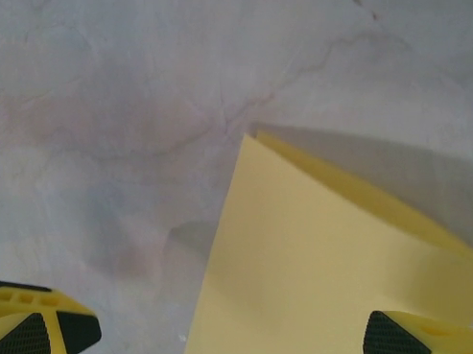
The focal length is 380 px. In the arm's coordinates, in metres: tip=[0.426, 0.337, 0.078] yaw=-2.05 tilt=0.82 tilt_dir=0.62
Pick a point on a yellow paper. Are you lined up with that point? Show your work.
Yellow paper: at (316, 249)
Spot straight below the gripper: (326, 267)
Error right in the picture ~ -0.004 m
Error up in the picture ~ 0.006 m
Picture right, in the arm's axes = (cos(yaw), sin(yaw)) = (cos(-2.05), sin(-2.05)) = (-0.461, -0.887)
Picture up, in the arm's axes = (-sin(yaw), cos(yaw)) = (0.887, -0.461)
Move = error right * picture right + error up * picture up = -0.004 * (-0.461, -0.887) + 0.006 * (0.887, -0.461) = (0.007, 0.001) m
New position = tip + move = (0.426, 0.337) + (0.007, 0.001) = (0.433, 0.338) m
Distance to move = sqrt(0.007**2 + 0.001**2) = 0.007 m
Lined up (within 0.02 m)? 0.007 < 0.02, so yes
